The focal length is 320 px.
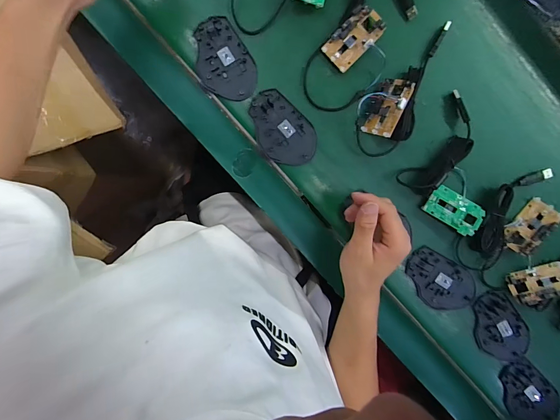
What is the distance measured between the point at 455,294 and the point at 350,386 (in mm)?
204

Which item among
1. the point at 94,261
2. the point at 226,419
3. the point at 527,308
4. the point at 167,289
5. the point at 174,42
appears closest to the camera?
the point at 226,419

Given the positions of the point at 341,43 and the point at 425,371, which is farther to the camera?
the point at 425,371

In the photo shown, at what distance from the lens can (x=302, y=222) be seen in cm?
45.6

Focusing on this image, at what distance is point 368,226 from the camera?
345mm

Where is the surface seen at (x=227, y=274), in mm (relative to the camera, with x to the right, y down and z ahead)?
(-68, 83, 413)

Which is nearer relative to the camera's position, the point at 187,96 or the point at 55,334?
the point at 55,334

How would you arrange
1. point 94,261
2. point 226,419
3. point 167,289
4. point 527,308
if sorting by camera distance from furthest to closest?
point 527,308
point 94,261
point 167,289
point 226,419

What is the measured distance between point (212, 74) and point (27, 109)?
0.704 feet

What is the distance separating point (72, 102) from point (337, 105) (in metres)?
0.376

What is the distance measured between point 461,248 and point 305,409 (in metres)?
0.325

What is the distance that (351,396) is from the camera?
16.12 inches

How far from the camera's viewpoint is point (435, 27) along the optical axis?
440mm

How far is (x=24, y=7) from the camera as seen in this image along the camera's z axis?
0.291 m

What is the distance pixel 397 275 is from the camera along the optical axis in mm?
465

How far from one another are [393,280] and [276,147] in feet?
0.841

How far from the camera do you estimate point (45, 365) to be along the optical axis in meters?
0.162

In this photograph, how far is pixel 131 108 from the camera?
100.1 centimetres

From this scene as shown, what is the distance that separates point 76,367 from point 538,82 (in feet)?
2.017

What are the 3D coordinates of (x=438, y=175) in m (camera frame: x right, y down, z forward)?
(0.217, -0.048, 0.441)

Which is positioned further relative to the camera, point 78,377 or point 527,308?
point 527,308

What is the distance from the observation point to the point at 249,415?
0.213 m

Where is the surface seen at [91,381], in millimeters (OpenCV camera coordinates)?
(-102, 93, 172)
